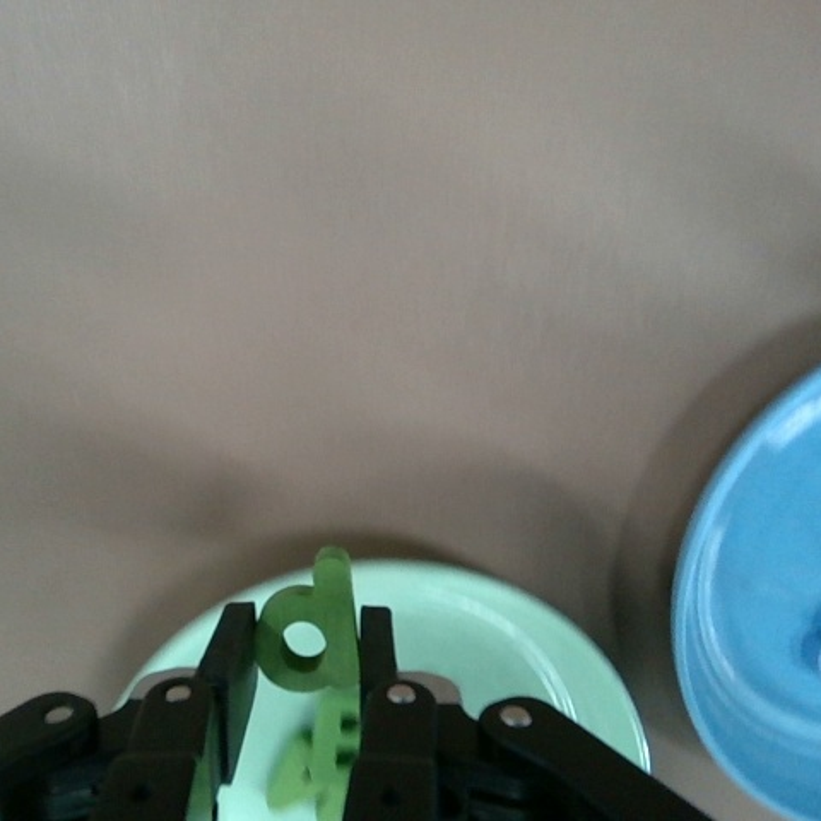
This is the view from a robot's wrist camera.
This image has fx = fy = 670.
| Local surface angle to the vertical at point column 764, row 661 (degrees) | 80° |
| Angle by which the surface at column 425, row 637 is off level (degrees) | 6° |
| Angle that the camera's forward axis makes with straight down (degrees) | 14° |
